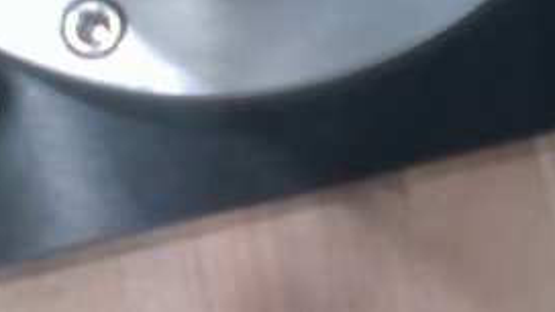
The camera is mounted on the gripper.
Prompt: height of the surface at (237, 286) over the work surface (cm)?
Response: 0.0cm

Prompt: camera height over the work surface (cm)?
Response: 17.3cm

